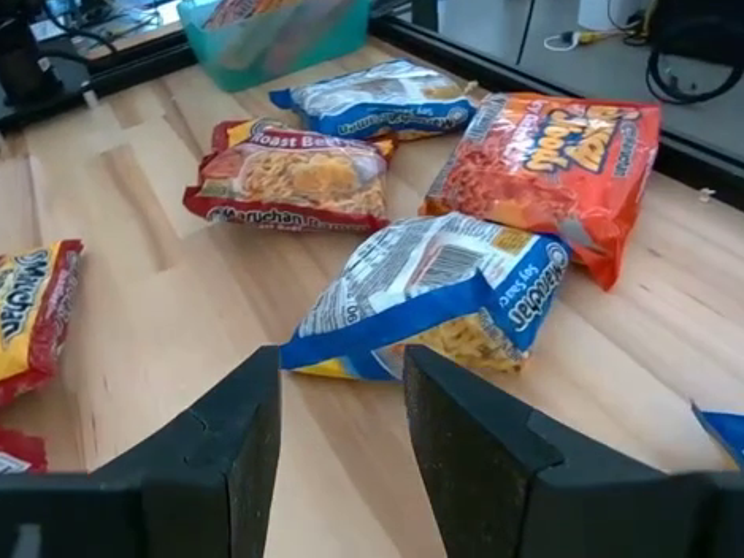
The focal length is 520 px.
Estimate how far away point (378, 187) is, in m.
0.320
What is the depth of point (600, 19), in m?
2.282
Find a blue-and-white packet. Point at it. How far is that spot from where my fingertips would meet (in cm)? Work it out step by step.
Where the fingertips would meet: pixel (348, 363), depth ≈ 10.9 cm
Blue-and-white packet: pixel (432, 297), depth ≈ 21.5 cm
Forward = object depth - fingertip depth = 21.5 - 10.9 = 10.6 cm
Right of the fingertips ≈ 4.5 cm
Down from the fingertips ≈ -0.9 cm
Total distance = √(forward² + right² + down²) = √(10.6² + 4.5² + (-0.9)²) = 11.6 cm
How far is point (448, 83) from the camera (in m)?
0.404
